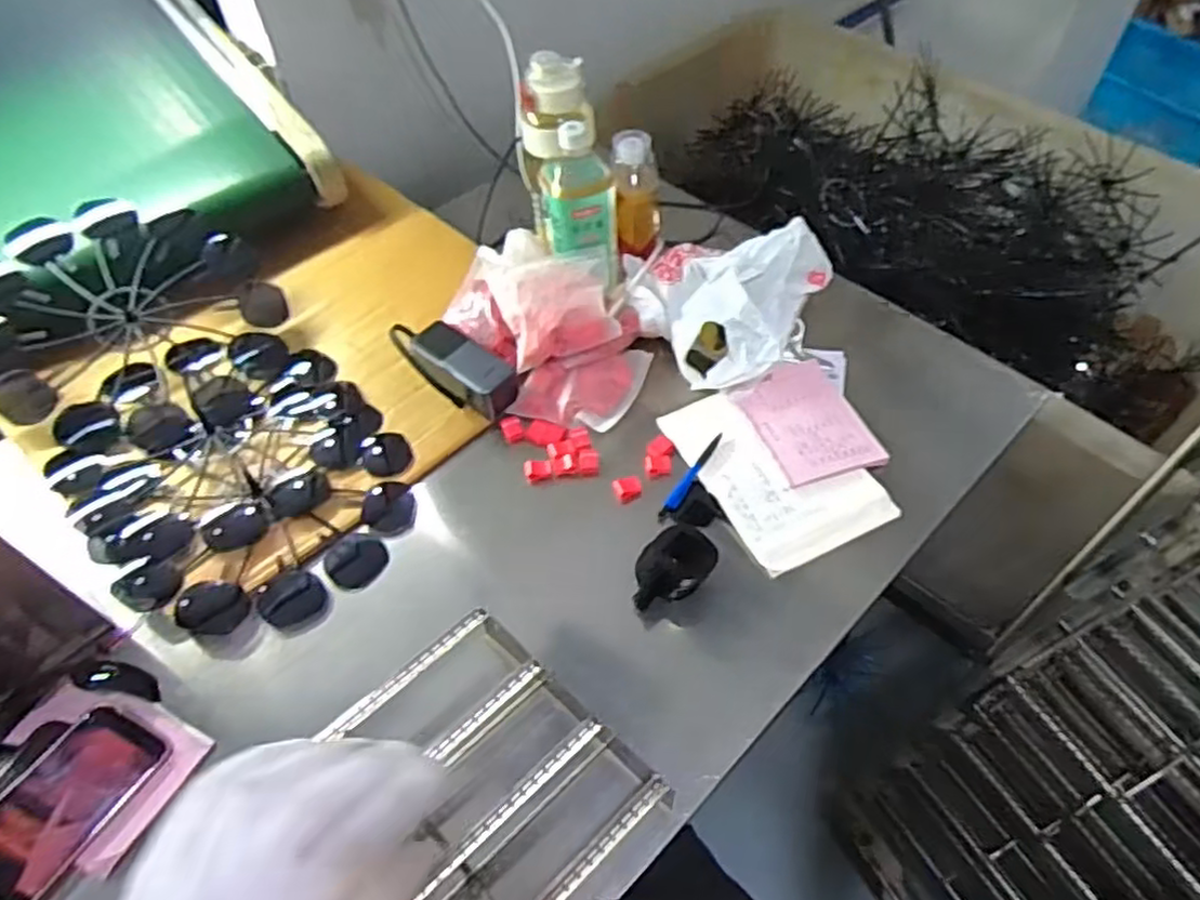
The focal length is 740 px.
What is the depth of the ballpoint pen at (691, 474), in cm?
84.6
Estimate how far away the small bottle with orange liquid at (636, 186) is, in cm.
92.5
